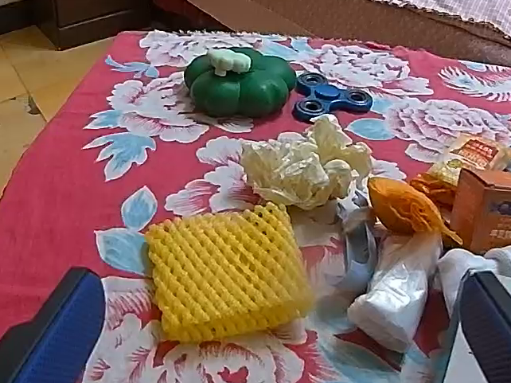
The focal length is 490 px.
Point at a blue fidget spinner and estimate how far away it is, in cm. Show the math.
Location: (323, 99)
Edges: (306, 97), (372, 97)
Span in the image = 372 - 306 = 66 px
Real span ≈ 5.9 cm
Depth = focal length × real span / span in the image = 490 × 5.9 / 66 = 43.8 cm
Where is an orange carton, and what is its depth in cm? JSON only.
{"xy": [500, 208], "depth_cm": 25.1}
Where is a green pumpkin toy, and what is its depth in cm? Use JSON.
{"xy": [231, 82], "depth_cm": 38.9}
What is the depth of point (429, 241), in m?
0.25
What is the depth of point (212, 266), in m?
0.25
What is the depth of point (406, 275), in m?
0.24
